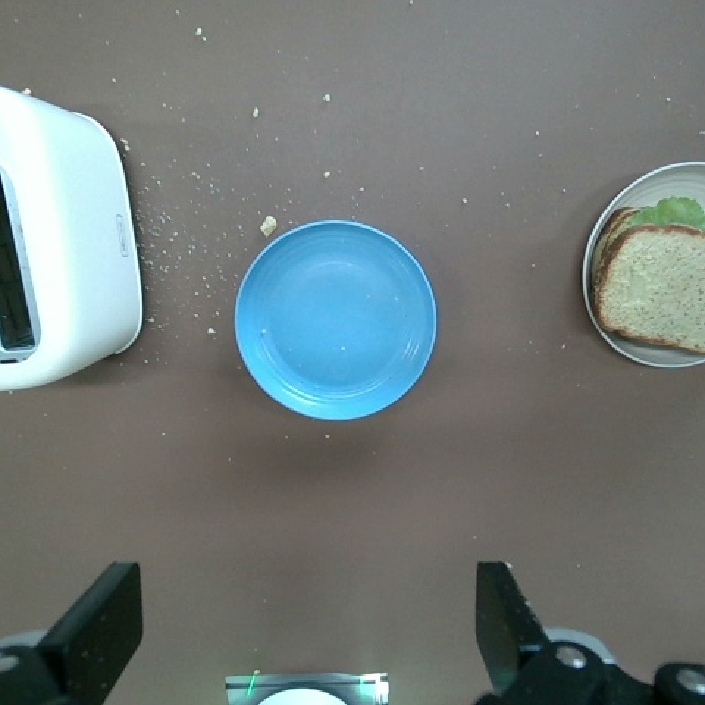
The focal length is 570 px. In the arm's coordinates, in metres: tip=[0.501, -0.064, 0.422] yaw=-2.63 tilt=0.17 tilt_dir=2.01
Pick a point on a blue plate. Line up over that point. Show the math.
Blue plate: at (337, 309)
Spot straight below the gripper: (341, 314)
Error right in the image ≈ -0.004 m
Error up in the image ≈ 0.005 m
Image right, in the arm's axes = (cos(yaw), sin(yaw)) = (cos(-2.63), sin(-2.63)) = (-0.872, -0.490)
Image up, in the arm's axes = (-sin(yaw), cos(yaw)) = (0.490, -0.872)
Move = error right * image right + error up * image up = -0.004 * (-0.872, -0.490) + 0.005 * (0.490, -0.872) = (0.006, -0.002) m
Goal = tip + move = (0.501, -0.064) + (0.006, -0.002) = (0.507, -0.066) m
Length of the move = sqrt(0.006^2 + (-0.002)^2) = 0.006 m
Lined up to begin with (within 0.02 m)? 0.006 < 0.02, so yes
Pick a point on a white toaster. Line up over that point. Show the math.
White toaster: at (0, 204)
Spot straight below the gripper: (341, 314)
Error right in the image ≈ -0.252 m
Error up in the image ≈ 0.111 m
Image right, in the arm's axes = (cos(yaw), sin(yaw)) = (cos(-2.63), sin(-2.63)) = (-0.872, -0.490)
Image up, in the arm's axes = (-sin(yaw), cos(yaw)) = (0.490, -0.872)
Move = error right * image right + error up * image up = -0.252 * (-0.872, -0.490) + 0.111 * (0.490, -0.872) = (0.274, 0.027) m
Goal = tip + move = (0.501, -0.064) + (0.274, 0.027) = (0.775, -0.037) m
Length of the move = sqrt(0.274^2 + 0.027^2) = 0.275 m
Lined up to begin with (within 0.02 m)? 0.275 >= 0.02, so no
